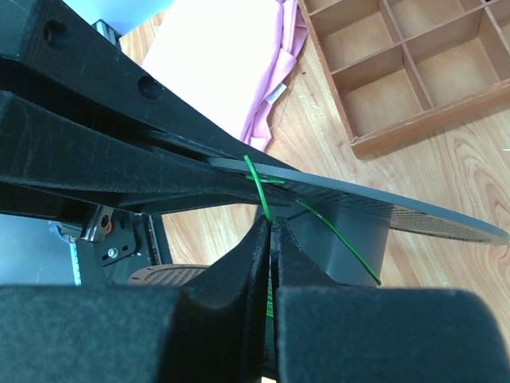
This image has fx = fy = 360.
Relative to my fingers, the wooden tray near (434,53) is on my right.
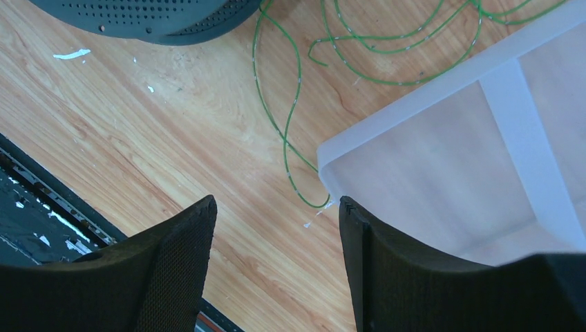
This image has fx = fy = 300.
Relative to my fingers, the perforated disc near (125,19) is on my left.
